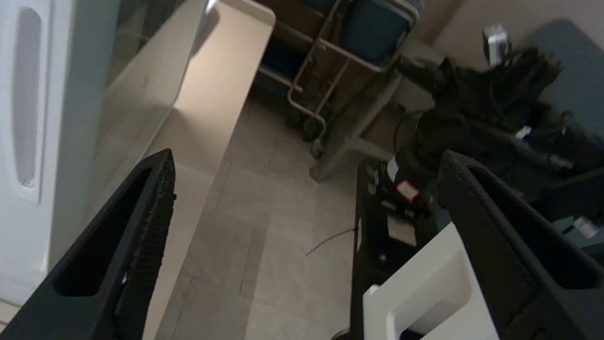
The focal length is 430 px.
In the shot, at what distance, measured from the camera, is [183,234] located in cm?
50.6

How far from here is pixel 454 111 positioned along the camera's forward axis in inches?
27.64

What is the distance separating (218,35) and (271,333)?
109.9 centimetres

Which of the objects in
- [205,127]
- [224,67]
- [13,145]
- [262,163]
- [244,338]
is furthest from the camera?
[262,163]

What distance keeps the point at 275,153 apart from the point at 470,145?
1.60 m

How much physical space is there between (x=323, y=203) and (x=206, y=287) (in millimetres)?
846

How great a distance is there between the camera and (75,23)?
0.601 ft

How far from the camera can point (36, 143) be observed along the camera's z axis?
223 mm

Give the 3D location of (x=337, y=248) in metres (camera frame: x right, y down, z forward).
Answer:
(0.160, 0.366, 2.035)

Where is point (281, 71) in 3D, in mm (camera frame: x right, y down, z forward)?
(-116, -511, 2275)

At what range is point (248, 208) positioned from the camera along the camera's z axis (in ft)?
6.19

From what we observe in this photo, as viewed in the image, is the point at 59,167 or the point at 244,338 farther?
the point at 244,338

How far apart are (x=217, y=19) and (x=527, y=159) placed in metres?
0.65

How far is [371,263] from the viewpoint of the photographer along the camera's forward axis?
27.30 inches

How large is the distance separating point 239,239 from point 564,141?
1.26m

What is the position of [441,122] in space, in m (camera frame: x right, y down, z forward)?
(0.222, -0.076, 0.718)

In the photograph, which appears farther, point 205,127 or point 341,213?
point 341,213

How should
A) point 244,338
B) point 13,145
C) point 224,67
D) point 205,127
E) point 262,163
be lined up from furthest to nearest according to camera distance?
1. point 262,163
2. point 244,338
3. point 224,67
4. point 205,127
5. point 13,145

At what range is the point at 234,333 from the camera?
1.46 metres

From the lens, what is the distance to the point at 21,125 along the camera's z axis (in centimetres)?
21.6

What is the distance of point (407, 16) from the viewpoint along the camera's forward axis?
2.09 meters

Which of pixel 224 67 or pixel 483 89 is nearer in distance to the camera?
pixel 483 89

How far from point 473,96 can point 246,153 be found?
1520 mm
